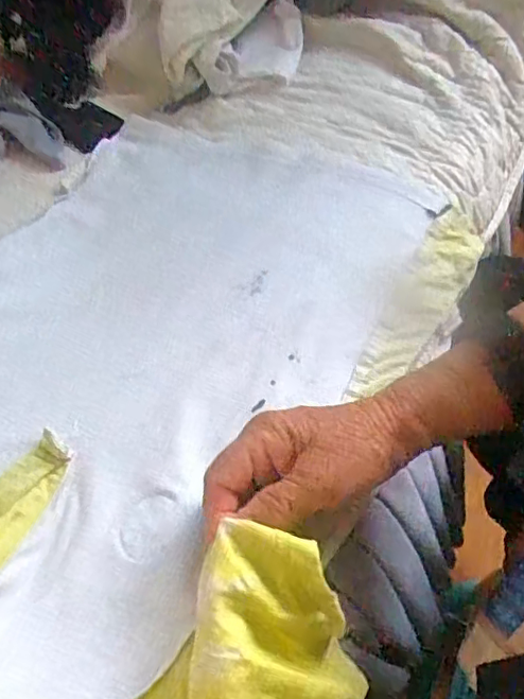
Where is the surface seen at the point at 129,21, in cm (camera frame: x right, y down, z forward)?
(-13.8, -34.6, 66.8)

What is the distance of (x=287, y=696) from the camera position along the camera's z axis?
0.963 ft

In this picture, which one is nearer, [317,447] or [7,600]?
[317,447]

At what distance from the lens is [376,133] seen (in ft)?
1.874

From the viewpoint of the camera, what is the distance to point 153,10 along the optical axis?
672 mm

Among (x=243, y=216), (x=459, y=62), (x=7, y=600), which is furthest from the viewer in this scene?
(x=459, y=62)

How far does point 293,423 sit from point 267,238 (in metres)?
0.231

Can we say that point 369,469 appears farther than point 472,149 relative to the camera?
No

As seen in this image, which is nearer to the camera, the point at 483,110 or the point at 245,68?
the point at 483,110

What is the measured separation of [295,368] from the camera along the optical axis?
0.426 meters

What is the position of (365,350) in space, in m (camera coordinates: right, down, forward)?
(0.074, 0.001, 0.430)

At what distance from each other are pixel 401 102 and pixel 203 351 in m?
0.332

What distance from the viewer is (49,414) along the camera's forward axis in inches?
16.95

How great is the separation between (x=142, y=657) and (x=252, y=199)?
374 millimetres

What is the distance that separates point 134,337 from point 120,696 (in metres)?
0.243

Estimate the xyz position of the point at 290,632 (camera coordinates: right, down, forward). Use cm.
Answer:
(1.4, 14.2, 30.2)

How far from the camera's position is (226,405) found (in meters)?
0.416

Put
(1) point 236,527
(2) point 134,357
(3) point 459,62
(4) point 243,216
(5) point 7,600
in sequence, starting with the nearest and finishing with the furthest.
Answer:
(1) point 236,527, (5) point 7,600, (2) point 134,357, (4) point 243,216, (3) point 459,62

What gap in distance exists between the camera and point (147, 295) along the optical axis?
1.634 feet

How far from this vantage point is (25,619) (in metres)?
0.345

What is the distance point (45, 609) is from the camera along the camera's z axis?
1.140 feet

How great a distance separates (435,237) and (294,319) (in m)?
0.146

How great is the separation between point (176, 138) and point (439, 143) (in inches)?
10.40
